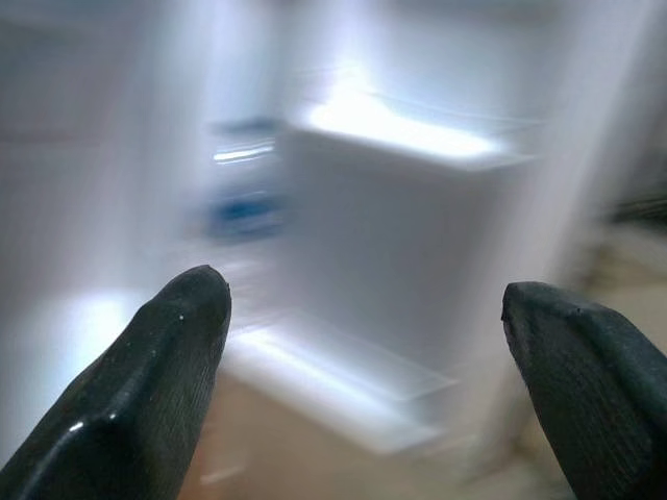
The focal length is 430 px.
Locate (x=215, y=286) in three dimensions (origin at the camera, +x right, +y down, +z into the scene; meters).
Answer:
(-0.026, 0.008, 0.092)

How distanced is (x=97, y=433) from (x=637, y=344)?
0.265ft

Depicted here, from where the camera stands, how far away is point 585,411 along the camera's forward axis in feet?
0.23

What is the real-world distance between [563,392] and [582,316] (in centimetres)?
1.4

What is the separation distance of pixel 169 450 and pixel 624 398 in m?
0.07

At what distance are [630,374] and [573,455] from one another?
0.02 metres

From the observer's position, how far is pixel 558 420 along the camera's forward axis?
7.7 centimetres

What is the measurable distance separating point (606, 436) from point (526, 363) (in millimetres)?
23

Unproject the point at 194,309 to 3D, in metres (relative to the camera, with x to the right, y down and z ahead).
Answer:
(-0.026, 0.011, 0.076)

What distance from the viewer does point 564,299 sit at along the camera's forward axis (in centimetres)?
8.2

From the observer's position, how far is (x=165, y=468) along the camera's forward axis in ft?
0.23

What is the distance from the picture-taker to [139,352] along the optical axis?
6.4 cm

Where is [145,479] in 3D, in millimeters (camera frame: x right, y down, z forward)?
(-30, 36, 66)

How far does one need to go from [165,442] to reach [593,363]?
70mm

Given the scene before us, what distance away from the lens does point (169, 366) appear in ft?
0.21

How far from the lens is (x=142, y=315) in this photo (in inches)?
2.95

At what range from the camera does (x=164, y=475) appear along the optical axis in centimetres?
7.1

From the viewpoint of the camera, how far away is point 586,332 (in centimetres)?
7.2
